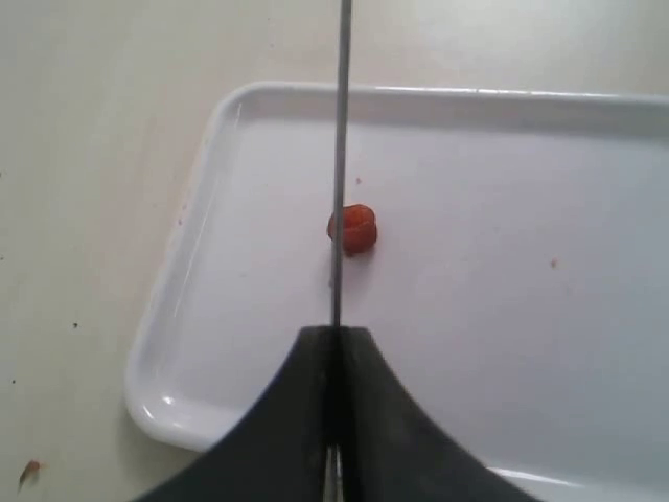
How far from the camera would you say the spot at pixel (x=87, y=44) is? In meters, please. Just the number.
0.352

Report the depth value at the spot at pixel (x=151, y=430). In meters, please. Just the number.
0.224

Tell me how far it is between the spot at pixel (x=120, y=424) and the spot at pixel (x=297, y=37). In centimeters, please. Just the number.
23.7

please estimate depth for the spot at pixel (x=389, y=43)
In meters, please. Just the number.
0.307

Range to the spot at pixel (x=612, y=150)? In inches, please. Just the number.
9.9

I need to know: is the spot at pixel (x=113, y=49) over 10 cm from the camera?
Yes.

